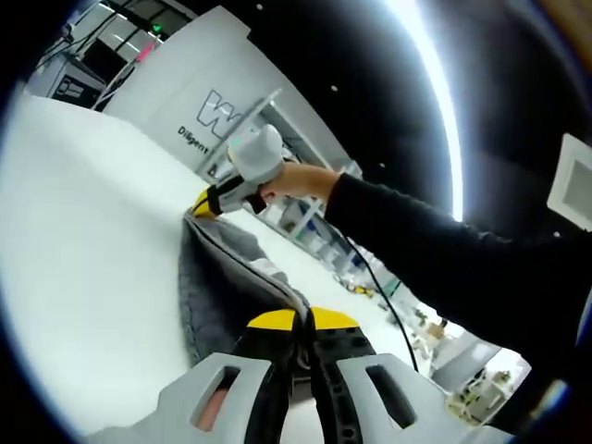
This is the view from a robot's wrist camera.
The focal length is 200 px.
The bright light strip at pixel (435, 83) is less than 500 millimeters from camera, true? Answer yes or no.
no
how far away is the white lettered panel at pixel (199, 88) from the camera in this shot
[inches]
74.9 inches, roughly.
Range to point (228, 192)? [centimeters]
Somewhere near 30.1 centimeters.
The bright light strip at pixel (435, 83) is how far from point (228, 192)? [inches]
It comes to 78.3 inches.
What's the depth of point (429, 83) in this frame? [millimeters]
1448 millimeters or so.
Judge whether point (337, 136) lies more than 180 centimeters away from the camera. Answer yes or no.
yes
